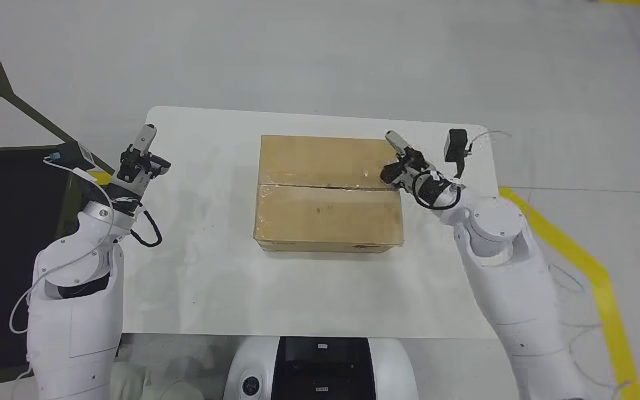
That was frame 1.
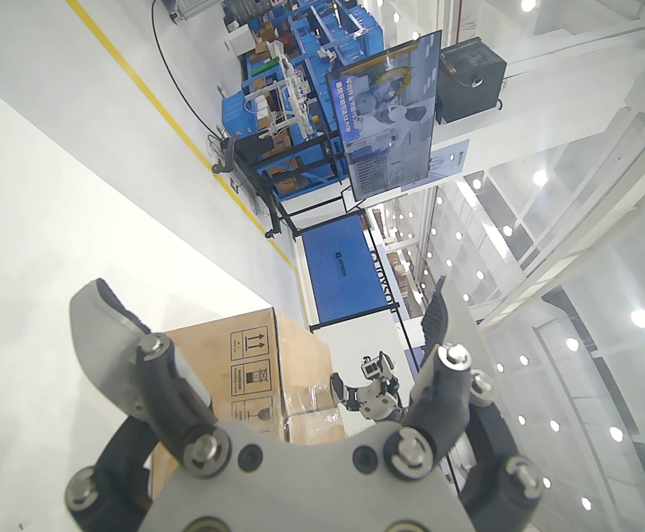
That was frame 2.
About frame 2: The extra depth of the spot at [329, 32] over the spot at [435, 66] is 1.82 metres.
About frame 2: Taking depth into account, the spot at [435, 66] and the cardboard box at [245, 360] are 2.43 metres apart.
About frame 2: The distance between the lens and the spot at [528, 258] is 4.73 metres.
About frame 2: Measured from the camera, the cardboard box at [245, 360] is 0.30 metres away.
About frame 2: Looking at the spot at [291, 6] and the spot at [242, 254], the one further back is the spot at [291, 6].
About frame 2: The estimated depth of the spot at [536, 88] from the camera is 3.16 metres.
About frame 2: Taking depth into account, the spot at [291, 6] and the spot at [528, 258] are 5.82 metres apart.
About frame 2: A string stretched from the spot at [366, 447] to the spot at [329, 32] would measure 5.01 metres.
